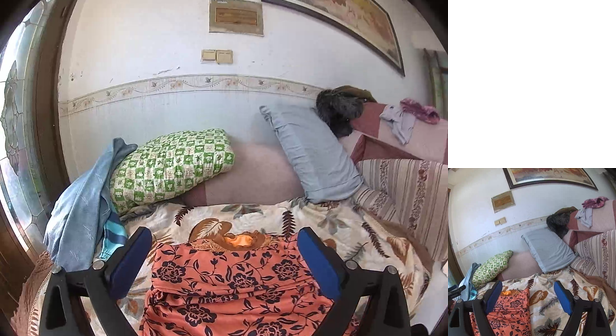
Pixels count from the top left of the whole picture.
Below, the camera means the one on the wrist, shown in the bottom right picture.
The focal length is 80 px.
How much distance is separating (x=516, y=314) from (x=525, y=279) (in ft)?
1.263

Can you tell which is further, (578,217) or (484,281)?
(484,281)

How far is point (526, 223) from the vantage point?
1.030 m

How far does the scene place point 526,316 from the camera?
12.37 inches

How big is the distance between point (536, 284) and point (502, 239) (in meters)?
0.767

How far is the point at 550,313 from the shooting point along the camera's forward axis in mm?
311

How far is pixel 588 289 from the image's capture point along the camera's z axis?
0.339m

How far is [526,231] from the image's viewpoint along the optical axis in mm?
1050

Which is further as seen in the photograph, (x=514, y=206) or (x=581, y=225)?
(x=514, y=206)

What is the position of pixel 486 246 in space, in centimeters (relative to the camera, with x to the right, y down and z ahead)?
(-68.0, -9.7, 105.2)

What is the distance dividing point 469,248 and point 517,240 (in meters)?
0.846

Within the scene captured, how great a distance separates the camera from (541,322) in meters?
0.256

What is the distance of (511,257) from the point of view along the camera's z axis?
37.68 inches

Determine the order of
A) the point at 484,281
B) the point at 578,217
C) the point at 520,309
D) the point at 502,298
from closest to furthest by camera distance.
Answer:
the point at 520,309, the point at 502,298, the point at 578,217, the point at 484,281

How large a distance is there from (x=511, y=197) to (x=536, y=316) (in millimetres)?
1323

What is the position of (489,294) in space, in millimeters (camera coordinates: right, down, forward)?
(-49, 47, 72)

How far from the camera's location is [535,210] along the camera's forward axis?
1003mm
